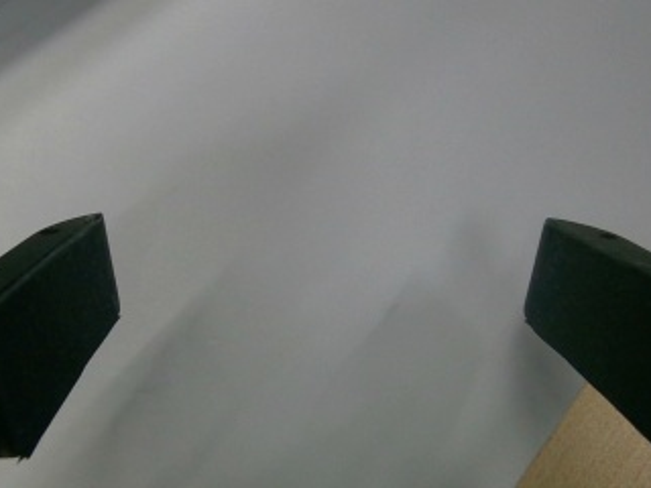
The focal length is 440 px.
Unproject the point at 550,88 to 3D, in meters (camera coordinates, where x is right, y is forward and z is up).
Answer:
(0.073, 0.150, 0.051)

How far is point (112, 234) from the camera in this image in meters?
0.128

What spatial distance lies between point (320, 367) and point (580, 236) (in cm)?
6.4

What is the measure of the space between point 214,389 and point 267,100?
94 mm

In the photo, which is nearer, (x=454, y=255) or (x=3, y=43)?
(x=454, y=255)

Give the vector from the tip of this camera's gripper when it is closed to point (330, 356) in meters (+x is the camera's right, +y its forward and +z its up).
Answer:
(0.000, 0.001, -0.027)

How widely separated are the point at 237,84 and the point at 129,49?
47 millimetres

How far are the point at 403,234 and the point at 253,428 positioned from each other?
0.065 meters

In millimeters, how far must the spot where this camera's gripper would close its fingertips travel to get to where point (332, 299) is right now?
15

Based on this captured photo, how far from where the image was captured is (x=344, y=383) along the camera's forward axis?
0.110 meters

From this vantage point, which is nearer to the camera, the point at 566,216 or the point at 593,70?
the point at 566,216

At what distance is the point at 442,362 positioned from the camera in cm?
11.3

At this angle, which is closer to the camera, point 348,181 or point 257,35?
point 348,181

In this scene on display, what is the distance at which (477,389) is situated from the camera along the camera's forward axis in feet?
0.361

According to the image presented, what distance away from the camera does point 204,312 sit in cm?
11.8

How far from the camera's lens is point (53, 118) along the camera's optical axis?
0.480 ft

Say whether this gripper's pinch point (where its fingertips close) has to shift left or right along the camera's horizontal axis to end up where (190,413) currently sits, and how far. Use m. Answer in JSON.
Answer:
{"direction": "left", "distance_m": 0.034}

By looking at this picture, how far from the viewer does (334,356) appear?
113mm

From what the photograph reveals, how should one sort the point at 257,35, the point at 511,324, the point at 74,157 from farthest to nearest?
the point at 257,35 → the point at 74,157 → the point at 511,324

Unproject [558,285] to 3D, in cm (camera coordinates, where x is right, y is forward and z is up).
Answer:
(4.5, 8.9, -0.8)

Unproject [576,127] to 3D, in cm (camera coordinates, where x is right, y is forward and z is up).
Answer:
(7.8, 14.4, 3.7)

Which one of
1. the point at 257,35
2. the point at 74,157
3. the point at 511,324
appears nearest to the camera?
the point at 511,324

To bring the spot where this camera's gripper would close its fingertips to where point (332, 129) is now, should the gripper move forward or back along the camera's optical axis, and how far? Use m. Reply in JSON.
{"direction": "forward", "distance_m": 0.032}

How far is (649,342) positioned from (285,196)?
0.092 meters

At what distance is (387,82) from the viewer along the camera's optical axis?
0.498 feet

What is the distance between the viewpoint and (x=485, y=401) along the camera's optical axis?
0.109 m

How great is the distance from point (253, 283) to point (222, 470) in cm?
4.7
